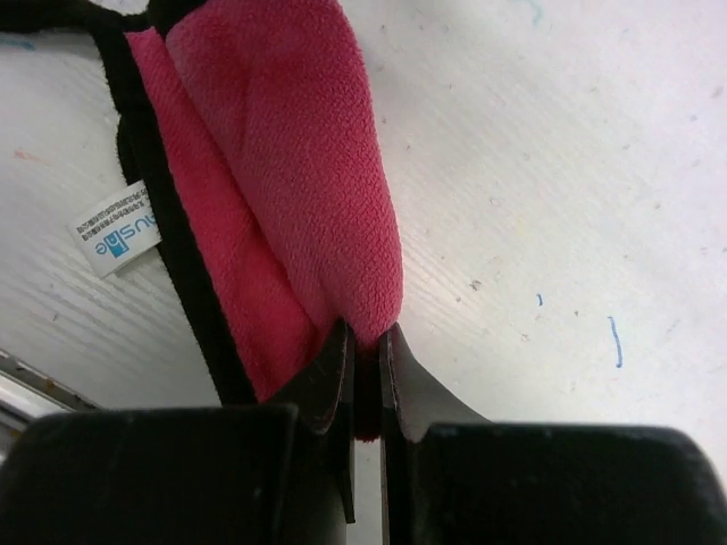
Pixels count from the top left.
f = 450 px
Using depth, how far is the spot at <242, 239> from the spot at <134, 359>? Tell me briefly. Estimated: 5.5 cm.
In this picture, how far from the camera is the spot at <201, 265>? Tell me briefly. 15.1 cm, roughly.
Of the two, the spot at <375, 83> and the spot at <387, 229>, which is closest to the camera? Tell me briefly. The spot at <387, 229>, I think.
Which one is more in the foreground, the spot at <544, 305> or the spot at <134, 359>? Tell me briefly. The nearer one is the spot at <134, 359>.
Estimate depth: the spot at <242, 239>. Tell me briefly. That's 15.2 cm.
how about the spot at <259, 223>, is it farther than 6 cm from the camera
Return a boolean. true
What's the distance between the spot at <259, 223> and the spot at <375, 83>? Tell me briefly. Straight line: 7.2 cm.
